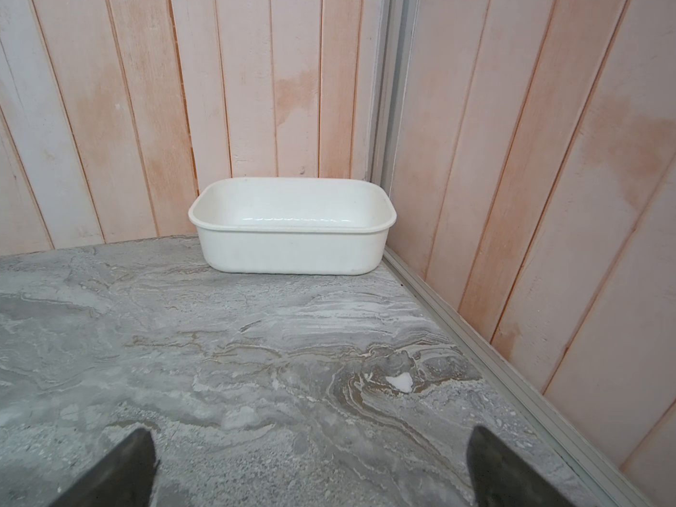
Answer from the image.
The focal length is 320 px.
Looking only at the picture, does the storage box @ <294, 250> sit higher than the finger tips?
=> Yes.
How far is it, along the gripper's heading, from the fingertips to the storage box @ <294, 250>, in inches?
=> Something like 10.9 in.
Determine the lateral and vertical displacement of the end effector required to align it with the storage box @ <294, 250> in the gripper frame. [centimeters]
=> It's 2.4 cm left and 6.8 cm down in the gripper's frame.
